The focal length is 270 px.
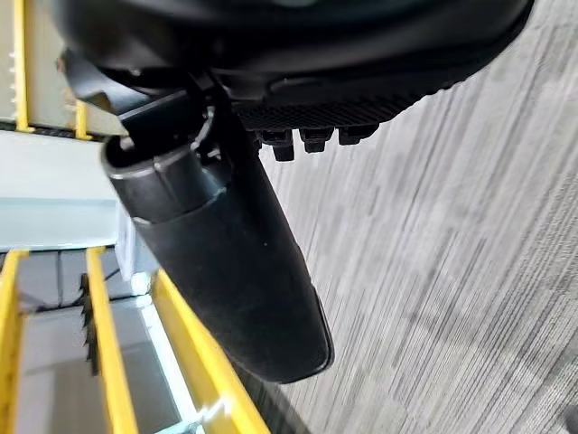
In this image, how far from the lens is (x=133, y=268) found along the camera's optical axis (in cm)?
118.5

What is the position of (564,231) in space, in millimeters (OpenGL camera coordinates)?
(474, -15, -468)

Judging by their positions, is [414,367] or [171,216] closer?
[171,216]

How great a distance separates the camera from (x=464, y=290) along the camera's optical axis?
587 mm

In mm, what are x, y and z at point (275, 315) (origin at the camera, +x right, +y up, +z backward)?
(-4, -30, -89)

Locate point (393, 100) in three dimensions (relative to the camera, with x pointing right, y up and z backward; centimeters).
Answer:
(2.6, 3.0, -6.8)

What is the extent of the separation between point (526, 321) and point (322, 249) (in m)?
0.542

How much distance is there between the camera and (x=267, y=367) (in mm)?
96

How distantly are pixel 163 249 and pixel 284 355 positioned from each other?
5.4 cm

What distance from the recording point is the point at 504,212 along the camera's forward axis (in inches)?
21.14

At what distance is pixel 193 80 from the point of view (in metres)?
0.061

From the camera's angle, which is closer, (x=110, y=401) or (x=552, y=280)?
(x=552, y=280)

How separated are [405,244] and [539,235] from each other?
259 mm

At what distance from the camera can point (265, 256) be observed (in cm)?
8.4

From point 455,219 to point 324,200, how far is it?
411 millimetres

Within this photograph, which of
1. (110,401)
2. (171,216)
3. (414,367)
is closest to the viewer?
(171,216)

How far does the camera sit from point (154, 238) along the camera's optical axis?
75 mm

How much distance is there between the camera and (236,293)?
0.275 ft

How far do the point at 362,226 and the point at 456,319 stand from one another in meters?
0.323

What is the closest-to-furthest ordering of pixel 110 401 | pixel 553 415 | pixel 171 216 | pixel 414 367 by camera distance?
pixel 171 216 < pixel 553 415 < pixel 414 367 < pixel 110 401

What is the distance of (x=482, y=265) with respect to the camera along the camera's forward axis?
1.845 ft

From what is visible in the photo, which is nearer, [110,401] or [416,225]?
[416,225]

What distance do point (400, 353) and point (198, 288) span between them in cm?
76.3
